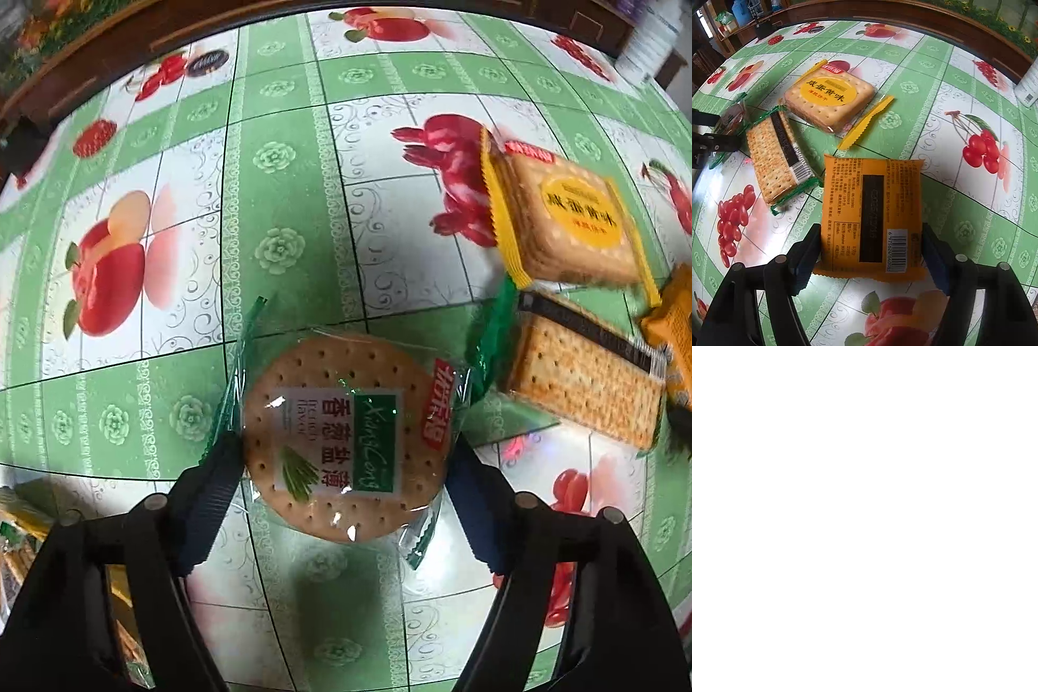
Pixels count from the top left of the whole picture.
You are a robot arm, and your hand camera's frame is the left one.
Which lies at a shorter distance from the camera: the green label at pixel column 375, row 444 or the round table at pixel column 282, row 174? the green label
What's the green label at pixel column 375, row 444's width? 0.5 in
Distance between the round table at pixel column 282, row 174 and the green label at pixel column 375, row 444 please 5.0 in
